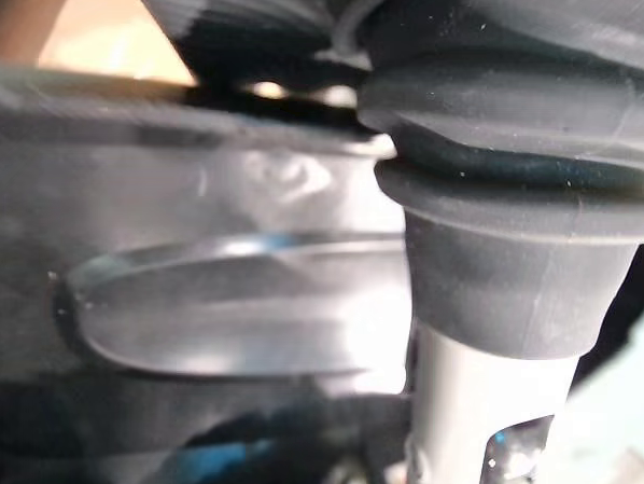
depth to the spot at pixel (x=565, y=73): 44 millimetres
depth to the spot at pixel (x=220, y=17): 71 millimetres
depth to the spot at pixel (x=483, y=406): 88 millimetres
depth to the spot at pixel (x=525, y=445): 97 millimetres
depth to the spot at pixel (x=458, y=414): 103 millimetres
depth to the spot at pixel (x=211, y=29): 74 millimetres
